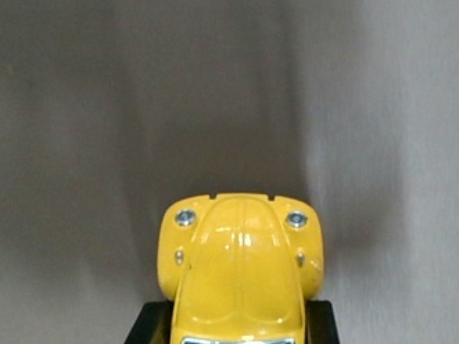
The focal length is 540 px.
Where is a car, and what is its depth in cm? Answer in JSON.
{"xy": [237, 254], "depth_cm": 14.1}
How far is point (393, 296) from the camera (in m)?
0.173
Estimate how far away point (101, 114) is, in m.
0.167
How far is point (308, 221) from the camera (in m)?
0.153
